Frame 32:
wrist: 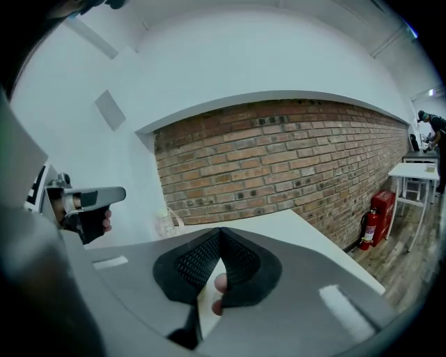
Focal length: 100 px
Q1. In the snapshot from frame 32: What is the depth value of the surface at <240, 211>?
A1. ~61.4cm

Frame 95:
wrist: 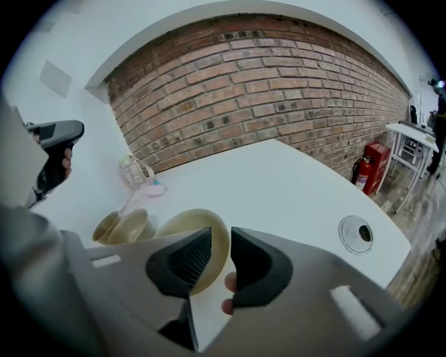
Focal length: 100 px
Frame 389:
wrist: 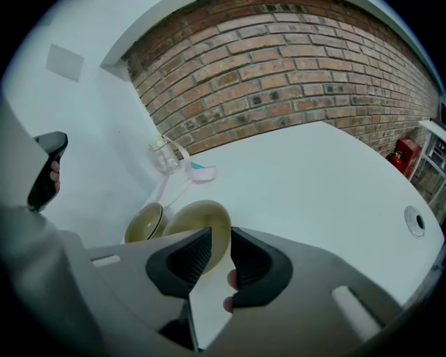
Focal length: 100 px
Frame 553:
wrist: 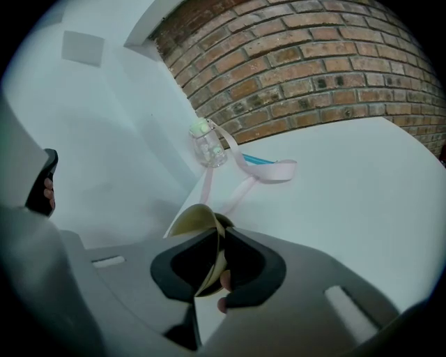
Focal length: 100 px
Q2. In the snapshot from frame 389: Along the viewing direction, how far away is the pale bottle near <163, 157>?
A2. ~41.3cm

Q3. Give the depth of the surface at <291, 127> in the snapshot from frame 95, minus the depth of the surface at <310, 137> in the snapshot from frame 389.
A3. 17.4cm

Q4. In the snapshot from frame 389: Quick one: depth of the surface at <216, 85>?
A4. ~34.9cm

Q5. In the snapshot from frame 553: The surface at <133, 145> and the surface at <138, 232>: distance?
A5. ~36.4cm

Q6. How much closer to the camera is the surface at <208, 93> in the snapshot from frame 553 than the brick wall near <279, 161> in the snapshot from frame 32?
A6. 20.9cm

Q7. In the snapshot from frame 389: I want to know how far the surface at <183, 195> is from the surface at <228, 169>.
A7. ~15.8cm

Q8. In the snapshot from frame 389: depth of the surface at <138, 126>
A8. ~39.6cm

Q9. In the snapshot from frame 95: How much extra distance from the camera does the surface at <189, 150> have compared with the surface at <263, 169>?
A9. ~23.2cm

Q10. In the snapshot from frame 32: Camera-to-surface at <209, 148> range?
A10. ~60.8cm

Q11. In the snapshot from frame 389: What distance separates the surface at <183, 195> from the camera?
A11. ~30.2cm

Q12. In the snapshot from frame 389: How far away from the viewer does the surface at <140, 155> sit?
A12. ~40.2cm

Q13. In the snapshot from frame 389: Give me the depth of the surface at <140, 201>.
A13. ~46.8cm

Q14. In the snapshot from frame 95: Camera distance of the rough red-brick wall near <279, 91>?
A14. ~38.8cm

